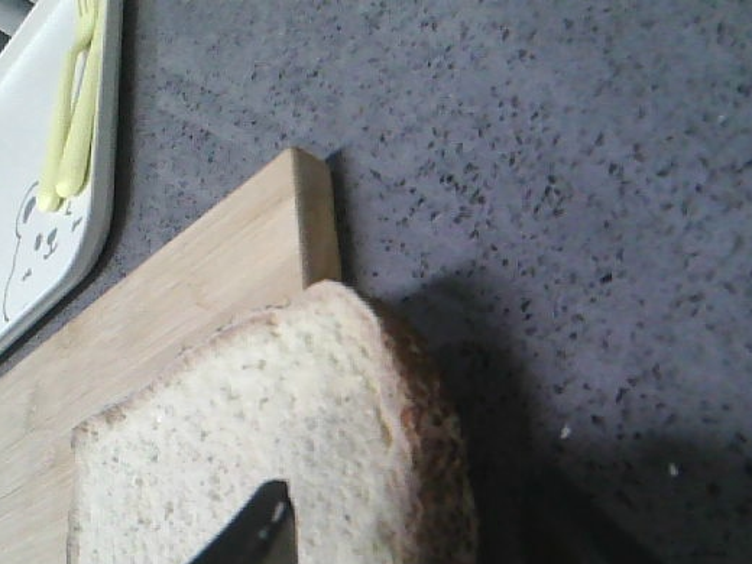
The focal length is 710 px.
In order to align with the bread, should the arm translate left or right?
Left.

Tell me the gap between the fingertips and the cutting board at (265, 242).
~128 mm.

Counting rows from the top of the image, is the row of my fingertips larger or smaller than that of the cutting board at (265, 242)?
Larger.

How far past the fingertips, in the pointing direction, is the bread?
~46 mm.

